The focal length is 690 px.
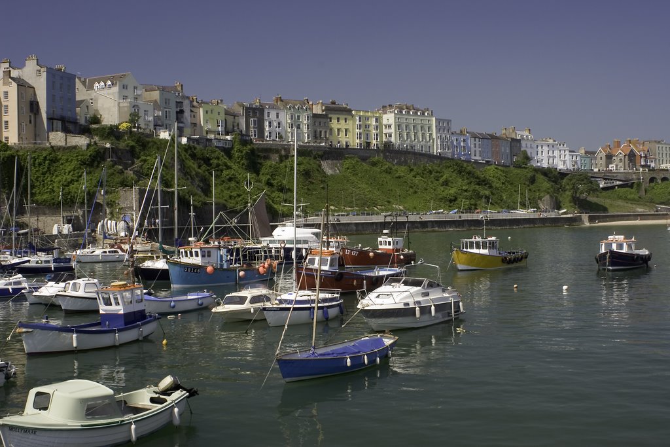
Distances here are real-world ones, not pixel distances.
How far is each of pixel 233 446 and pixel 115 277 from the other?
3644 centimetres

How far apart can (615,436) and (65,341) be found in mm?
19558

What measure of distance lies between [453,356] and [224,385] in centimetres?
879

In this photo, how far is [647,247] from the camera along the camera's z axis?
7819 cm

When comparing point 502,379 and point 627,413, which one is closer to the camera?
point 627,413

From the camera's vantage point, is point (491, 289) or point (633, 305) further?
point (491, 289)

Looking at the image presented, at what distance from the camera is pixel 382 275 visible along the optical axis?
139 feet

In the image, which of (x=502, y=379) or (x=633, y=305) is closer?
(x=502, y=379)

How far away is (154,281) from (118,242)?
24791 millimetres

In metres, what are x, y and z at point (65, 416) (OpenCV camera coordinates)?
(-6.31, 4.52, 16.27)

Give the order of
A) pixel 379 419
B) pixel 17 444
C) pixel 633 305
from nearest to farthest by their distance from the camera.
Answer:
pixel 17 444, pixel 379 419, pixel 633 305

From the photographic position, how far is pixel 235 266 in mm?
49344

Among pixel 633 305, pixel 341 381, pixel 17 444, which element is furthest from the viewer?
pixel 633 305

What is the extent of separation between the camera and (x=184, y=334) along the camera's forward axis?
30781 millimetres

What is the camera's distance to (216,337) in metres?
30.2

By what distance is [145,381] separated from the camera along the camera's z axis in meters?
23.1

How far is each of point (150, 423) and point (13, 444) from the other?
10.4 ft

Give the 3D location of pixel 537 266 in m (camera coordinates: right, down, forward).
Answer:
(17.18, 3.66, 58.94)

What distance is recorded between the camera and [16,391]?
22.0m

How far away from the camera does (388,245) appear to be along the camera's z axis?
202ft

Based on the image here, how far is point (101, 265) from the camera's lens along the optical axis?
61.9 meters

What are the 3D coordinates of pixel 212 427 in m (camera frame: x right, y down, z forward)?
(-3.30, 5.49, 18.67)

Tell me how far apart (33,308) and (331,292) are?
1652cm
